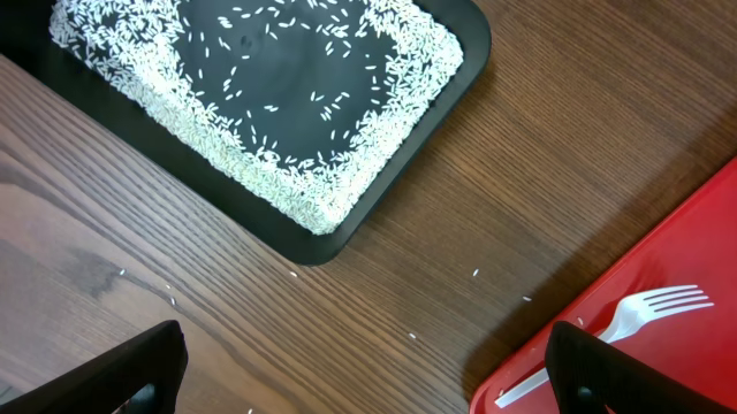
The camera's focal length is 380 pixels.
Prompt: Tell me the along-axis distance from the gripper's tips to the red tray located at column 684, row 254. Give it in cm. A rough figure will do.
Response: 15 cm or so.

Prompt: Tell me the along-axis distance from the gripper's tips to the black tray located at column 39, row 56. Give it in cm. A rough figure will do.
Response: 20 cm or so.

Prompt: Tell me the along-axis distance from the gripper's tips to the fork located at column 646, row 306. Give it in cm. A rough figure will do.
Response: 14 cm or so.

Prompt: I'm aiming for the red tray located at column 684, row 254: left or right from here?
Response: Should be right.

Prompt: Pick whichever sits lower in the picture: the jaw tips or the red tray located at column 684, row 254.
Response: In the picture, the jaw tips appear lower than the red tray located at column 684, row 254.

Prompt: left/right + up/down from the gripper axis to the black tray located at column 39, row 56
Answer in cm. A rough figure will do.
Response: Shift 23 cm to the left and 5 cm up.

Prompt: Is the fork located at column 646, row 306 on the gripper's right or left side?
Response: Right, that's it.

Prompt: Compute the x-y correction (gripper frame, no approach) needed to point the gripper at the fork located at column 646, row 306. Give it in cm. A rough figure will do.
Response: To center the fork located at column 646, row 306 on the tool axis, the gripper moves 20 cm to the right and 11 cm down.

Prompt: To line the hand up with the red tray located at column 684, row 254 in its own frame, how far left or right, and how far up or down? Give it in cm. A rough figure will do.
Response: The alignment correction needed for the red tray located at column 684, row 254 in the tool frame is 22 cm to the right and 7 cm down.

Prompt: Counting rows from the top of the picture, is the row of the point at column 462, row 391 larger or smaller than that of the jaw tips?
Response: The row number is larger for the point at column 462, row 391.

